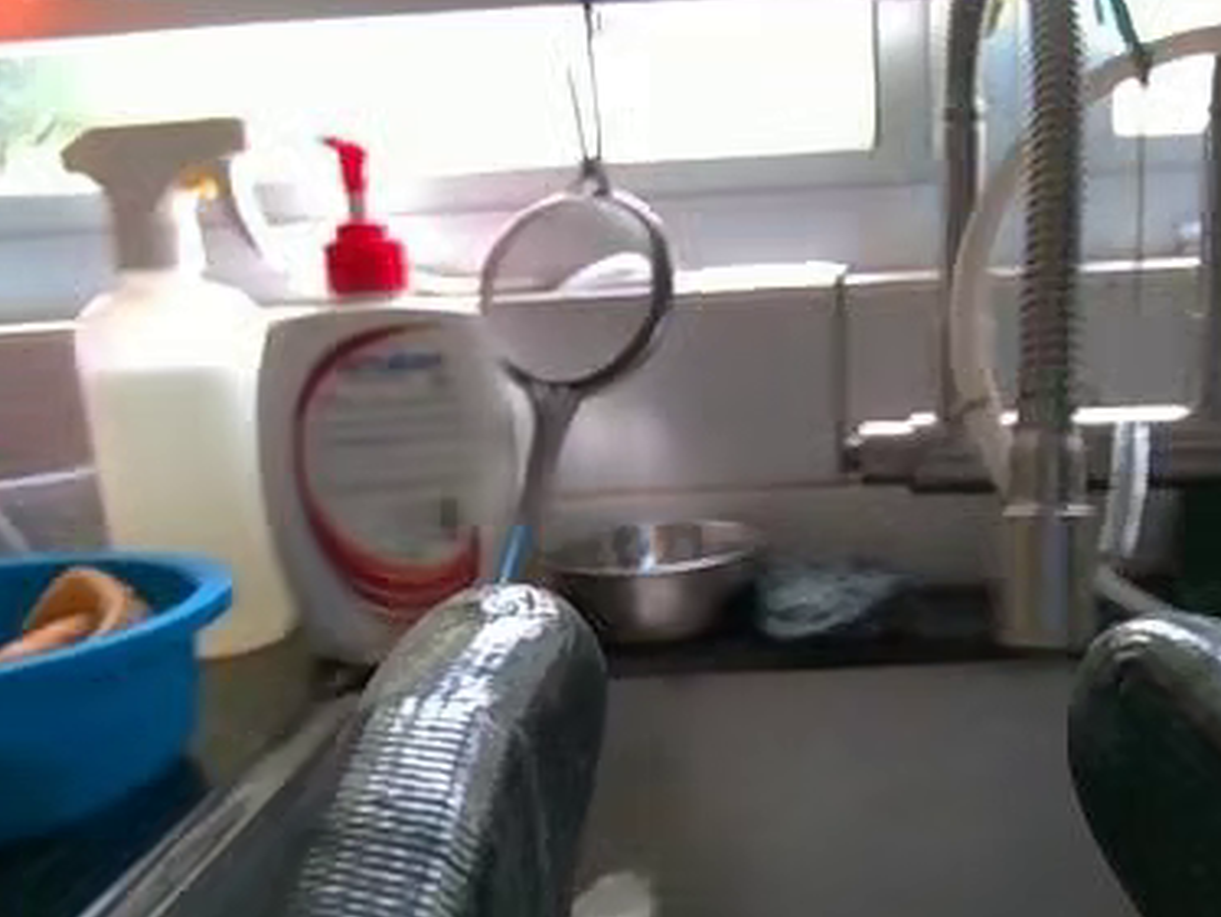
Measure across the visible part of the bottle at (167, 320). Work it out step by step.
Actual span ≈ 20.0 cm
Edge pixels: (147, 126), (203, 655)
Apparent span = √((203 - 147)² + (655 - 126)²) = 532 px
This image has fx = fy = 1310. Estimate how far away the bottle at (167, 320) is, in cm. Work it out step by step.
Depth = focal length · actual span / apparent span = 1310 · 20.0 / 532 = 49.2 cm
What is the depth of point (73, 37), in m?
0.528
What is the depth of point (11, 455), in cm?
51.8
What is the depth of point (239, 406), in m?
0.490
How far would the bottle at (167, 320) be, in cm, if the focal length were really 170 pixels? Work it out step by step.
Depth = focal length · actual span / apparent span = 170 · 20.0 / 532 = 6.4 cm
